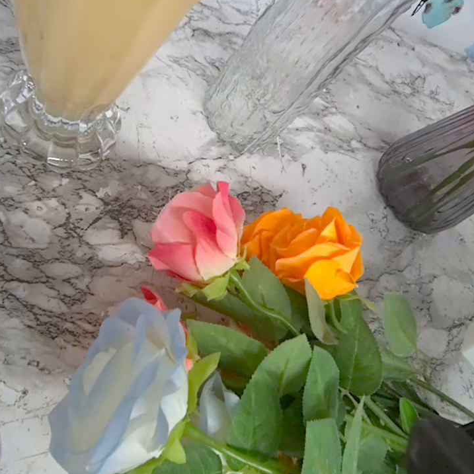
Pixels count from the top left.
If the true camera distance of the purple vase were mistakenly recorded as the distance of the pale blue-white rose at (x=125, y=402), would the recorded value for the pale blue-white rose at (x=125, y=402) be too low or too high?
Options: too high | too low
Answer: too high
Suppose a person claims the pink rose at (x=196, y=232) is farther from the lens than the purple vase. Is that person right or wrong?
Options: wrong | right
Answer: wrong
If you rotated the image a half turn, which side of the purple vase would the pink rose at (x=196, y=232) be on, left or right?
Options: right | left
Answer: right
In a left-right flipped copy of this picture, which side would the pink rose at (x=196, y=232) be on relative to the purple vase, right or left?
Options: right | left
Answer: right
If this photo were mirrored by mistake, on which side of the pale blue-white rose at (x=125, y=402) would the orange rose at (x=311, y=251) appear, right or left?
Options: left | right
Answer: left
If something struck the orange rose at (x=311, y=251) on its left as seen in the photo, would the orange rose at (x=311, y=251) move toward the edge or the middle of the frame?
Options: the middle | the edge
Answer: the edge
